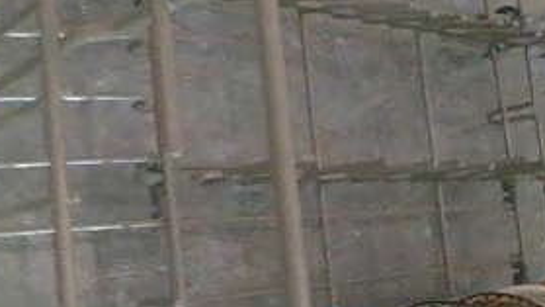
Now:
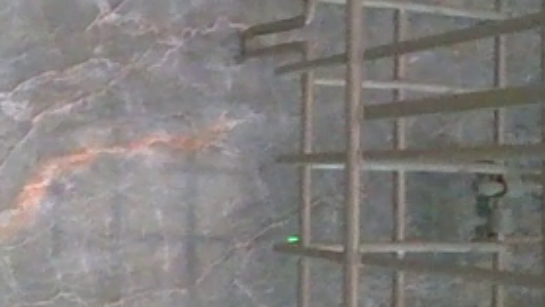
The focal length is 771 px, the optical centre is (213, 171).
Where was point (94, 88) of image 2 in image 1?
out of view
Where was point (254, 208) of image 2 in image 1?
out of view
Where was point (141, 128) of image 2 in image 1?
out of view
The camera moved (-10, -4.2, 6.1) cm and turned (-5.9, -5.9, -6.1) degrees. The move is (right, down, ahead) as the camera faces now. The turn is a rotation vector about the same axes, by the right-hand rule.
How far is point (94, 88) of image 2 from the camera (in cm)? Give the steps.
In image 1: out of view, so can't triangulate
Depth by eye ≈ 26.5 cm
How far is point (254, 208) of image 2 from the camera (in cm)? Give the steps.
In image 1: out of view, so can't triangulate
Depth by eye ≈ 29.8 cm
